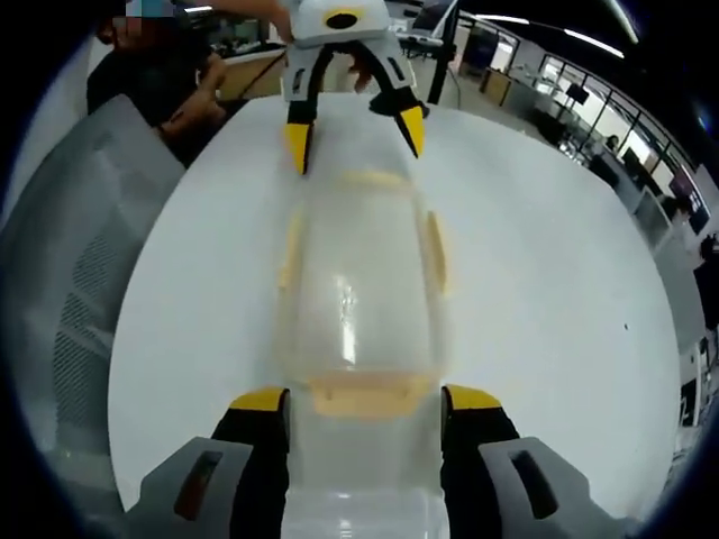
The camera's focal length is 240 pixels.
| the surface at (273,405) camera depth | 0.084 m |
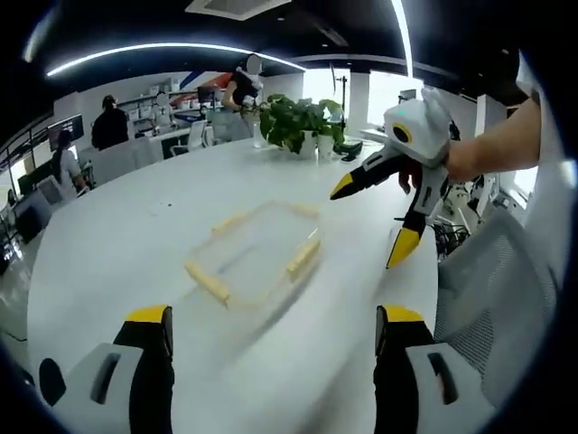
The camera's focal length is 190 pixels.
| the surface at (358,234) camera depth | 0.349 m |
